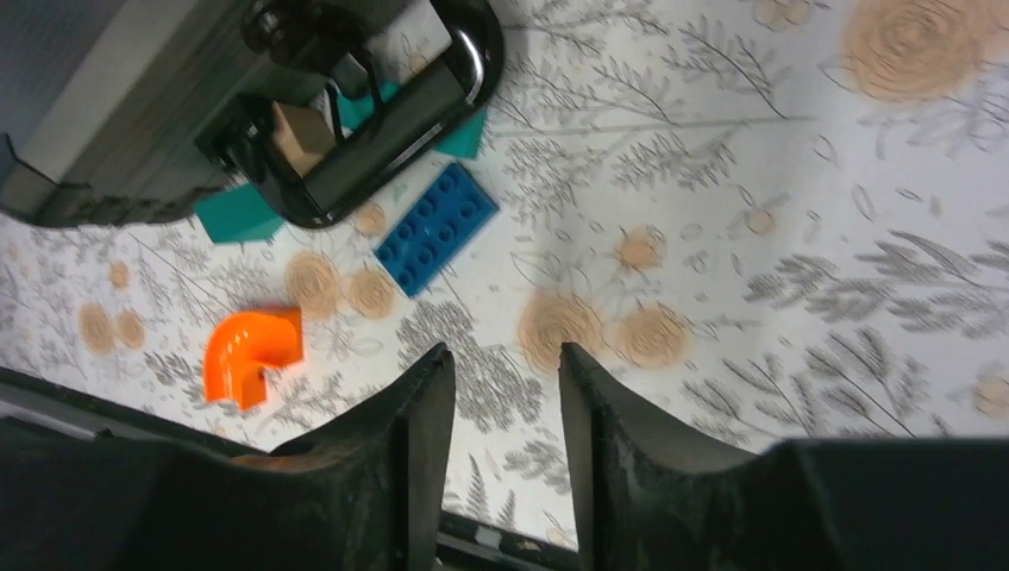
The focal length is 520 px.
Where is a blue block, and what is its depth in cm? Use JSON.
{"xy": [453, 208], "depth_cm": 24.0}
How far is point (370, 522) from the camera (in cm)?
6.4
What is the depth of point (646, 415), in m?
0.091
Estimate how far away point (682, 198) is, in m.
0.210
